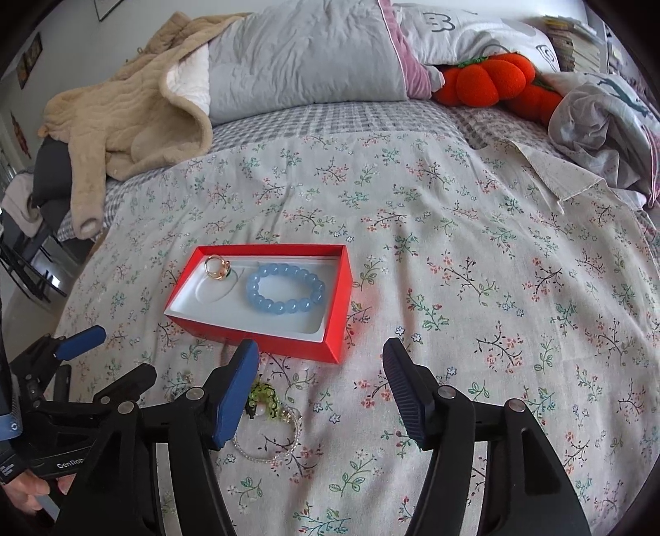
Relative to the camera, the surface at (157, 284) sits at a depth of 0.329m.
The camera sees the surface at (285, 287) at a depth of 0.230m.
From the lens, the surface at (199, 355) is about 0.255m away.
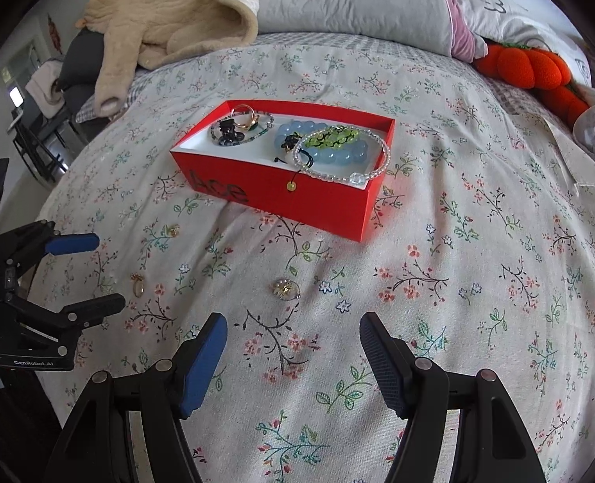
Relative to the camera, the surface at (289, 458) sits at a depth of 0.101m.
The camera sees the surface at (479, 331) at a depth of 0.129m.
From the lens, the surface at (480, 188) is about 0.194m away.
